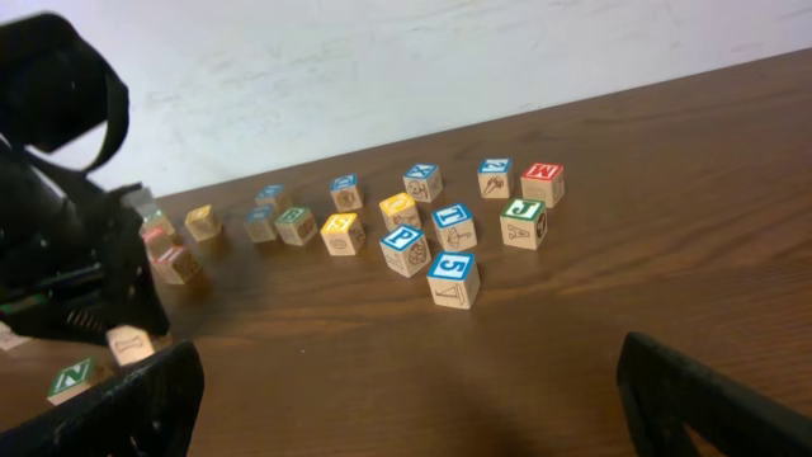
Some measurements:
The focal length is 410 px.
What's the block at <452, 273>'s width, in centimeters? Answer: 3.8 cm
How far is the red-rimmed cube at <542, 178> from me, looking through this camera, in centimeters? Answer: 37.6 cm
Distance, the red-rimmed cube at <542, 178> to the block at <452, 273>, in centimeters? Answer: 14.1 cm
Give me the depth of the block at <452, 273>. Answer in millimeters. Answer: 303 mm
